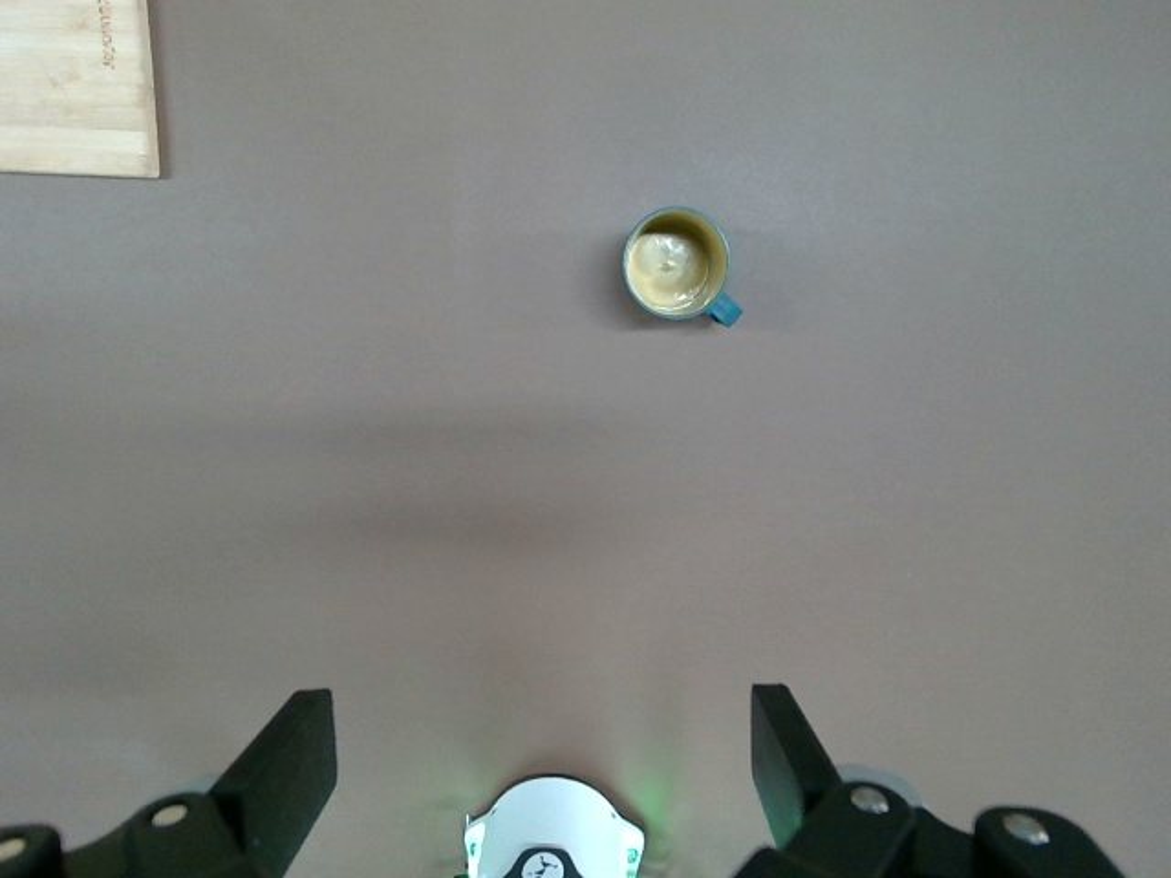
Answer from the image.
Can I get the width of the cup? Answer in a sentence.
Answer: The physical width of the cup comes out to 3.5 inches.
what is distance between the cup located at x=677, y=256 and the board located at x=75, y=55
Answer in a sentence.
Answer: In the real scene, the cup located at x=677, y=256 and the board located at x=75, y=55 are separated by 21.0 inches, point to point.
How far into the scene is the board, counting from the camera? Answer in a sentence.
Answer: Along the camera's viewing axis, the board is 23.2 inches out.
